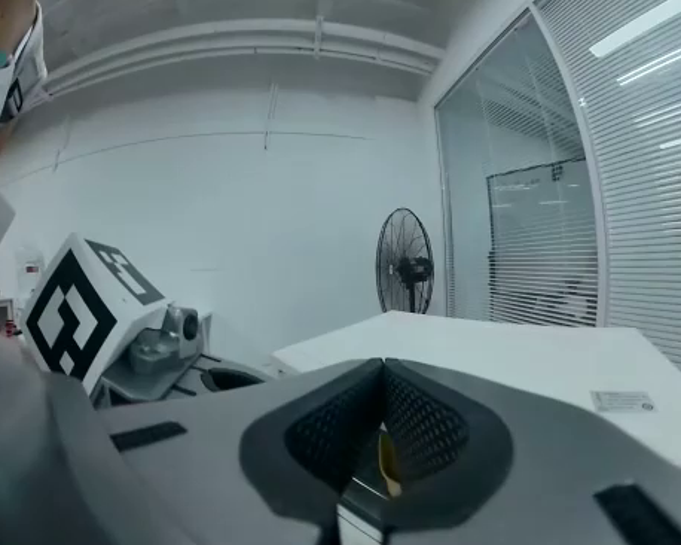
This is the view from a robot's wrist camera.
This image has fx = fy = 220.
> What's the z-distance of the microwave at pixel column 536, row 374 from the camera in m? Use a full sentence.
As far as I can tell, the microwave at pixel column 536, row 374 is 0.15 meters from the camera.
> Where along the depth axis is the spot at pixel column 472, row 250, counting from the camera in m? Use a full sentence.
The scene depth at the spot at pixel column 472, row 250 is 1.24 meters.
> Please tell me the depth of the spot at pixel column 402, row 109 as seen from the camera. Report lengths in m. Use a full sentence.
The distance between the camera and the spot at pixel column 402, row 109 comes out to 1.68 meters.
